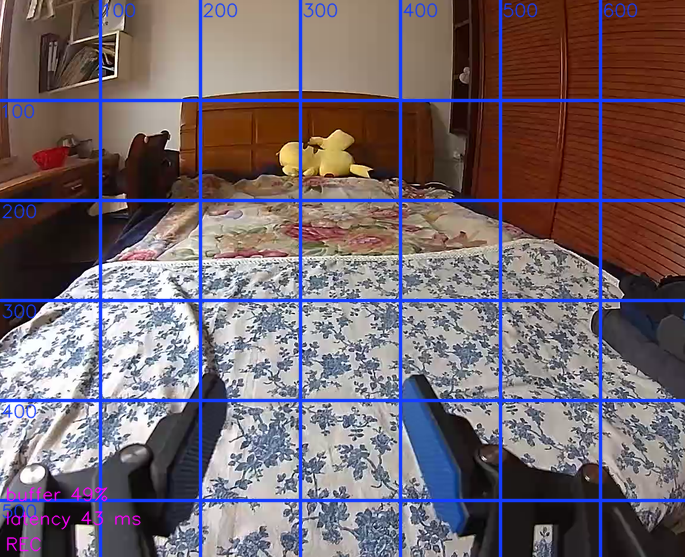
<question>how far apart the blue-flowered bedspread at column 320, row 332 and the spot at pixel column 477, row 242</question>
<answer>2.3ft</answer>
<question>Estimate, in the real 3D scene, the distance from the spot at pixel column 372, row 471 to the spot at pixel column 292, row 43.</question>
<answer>7.1ft</answer>
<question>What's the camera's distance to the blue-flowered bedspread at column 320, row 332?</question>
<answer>2.1ft</answer>
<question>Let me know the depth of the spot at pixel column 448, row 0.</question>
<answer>6.0ft</answer>
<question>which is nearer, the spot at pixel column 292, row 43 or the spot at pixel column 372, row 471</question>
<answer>The spot at pixel column 372, row 471</answer>
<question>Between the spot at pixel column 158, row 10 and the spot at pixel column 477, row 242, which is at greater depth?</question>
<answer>The spot at pixel column 158, row 10</answer>
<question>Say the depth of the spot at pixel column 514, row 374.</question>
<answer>1.8ft</answer>
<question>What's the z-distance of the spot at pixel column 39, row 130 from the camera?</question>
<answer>4.7ft</answer>
